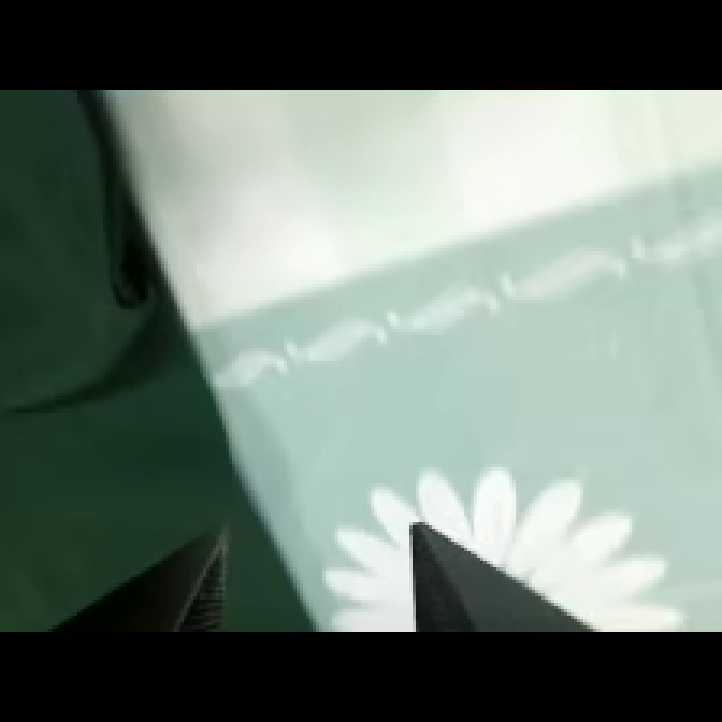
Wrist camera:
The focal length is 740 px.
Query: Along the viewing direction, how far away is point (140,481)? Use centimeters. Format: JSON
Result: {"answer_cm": 30.3}
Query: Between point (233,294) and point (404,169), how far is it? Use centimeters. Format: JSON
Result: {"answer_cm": 7.3}
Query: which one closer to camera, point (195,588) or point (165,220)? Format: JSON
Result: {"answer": "point (195,588)"}
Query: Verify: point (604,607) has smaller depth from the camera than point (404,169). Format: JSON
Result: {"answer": false}
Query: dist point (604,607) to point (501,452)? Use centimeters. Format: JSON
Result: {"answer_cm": 7.1}
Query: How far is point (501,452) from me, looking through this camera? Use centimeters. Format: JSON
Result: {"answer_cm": 25.3}
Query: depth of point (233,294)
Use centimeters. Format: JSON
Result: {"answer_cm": 25.7}
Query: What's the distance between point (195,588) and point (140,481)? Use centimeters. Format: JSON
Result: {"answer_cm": 15.4}
